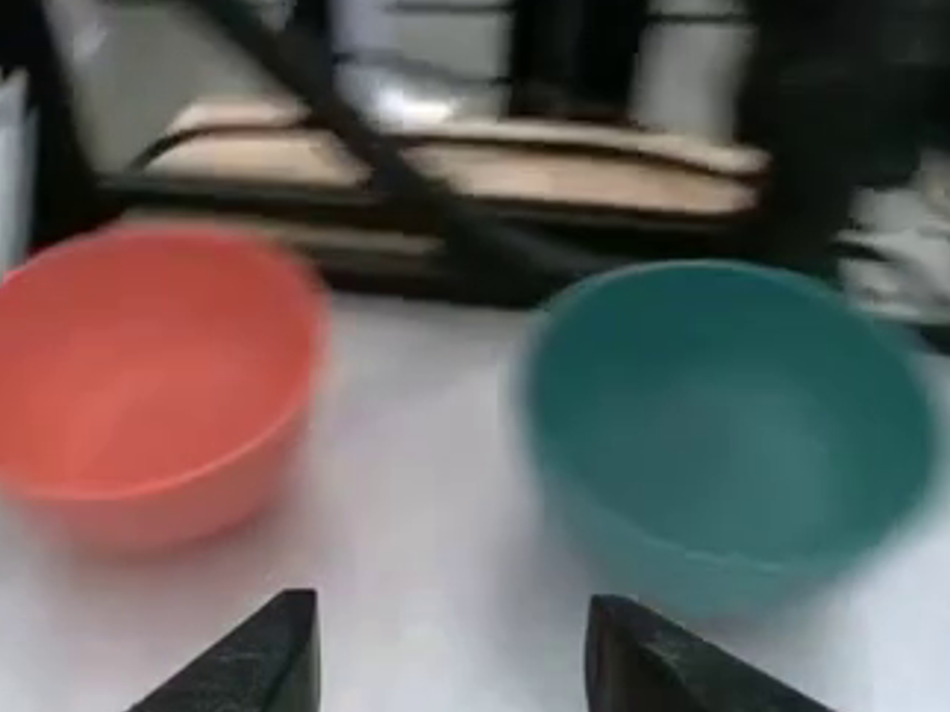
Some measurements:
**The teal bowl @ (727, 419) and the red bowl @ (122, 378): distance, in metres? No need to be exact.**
approximately 0.27 m

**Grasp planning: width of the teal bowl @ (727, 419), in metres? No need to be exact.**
approximately 0.14 m

